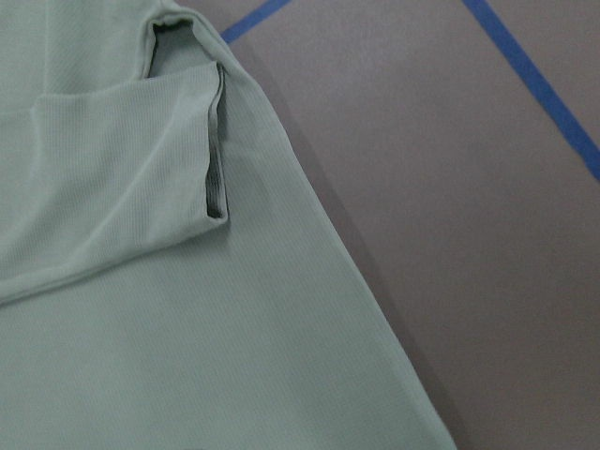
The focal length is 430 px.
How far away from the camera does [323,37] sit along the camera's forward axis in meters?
0.245

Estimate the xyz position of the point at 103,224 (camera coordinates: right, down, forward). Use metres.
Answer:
(-0.117, 0.001, 0.257)

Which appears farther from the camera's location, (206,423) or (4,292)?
(4,292)

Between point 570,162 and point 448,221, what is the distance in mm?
63

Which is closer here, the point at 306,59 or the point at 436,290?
the point at 436,290

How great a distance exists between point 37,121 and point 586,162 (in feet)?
1.027

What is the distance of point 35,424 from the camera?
248 mm

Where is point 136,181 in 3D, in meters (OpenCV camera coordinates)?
(-0.097, -0.025, 0.254)

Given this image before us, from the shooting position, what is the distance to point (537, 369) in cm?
19.6

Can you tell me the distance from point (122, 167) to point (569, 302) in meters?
0.247

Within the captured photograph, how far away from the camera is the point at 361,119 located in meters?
0.233

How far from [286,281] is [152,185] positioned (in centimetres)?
9.8

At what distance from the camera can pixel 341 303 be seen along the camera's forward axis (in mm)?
218

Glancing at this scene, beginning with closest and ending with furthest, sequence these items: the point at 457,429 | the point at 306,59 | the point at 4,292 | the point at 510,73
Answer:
the point at 457,429 < the point at 510,73 < the point at 306,59 < the point at 4,292

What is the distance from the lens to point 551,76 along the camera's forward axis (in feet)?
0.702

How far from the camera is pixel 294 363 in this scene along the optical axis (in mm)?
219

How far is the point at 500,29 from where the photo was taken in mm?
223

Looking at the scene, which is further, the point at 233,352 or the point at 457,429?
the point at 233,352

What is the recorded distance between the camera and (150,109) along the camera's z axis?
0.255 m

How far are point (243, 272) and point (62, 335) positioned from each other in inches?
4.60

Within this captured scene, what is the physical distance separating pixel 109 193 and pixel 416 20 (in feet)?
0.661

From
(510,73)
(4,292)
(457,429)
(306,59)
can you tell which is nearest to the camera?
(457,429)

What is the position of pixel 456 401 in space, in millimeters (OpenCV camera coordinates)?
(72, 83, 201)
